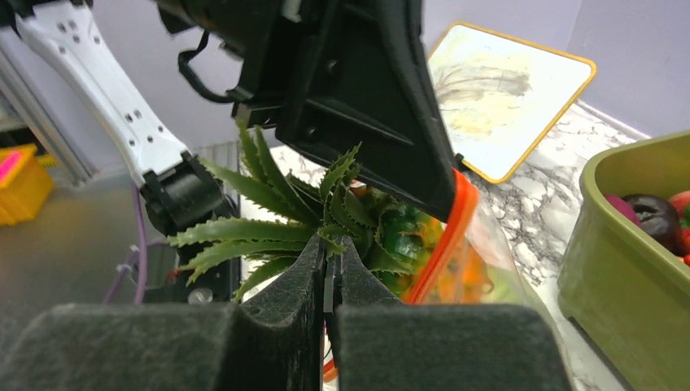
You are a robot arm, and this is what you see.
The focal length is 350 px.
Question: Estimate how far from the lens point (197,109) is. Measure in m. Digits only.
Answer: 0.665

Question: Measured from the camera, is point (477,349) farther than point (190,288)?
Answer: no

Question: the depth at point (272,106) (m)? Digits only.
Answer: 0.148

Question: Tell me the distance from the viewpoint to point (617,125). Measure in m. Digits only.
Answer: 0.672

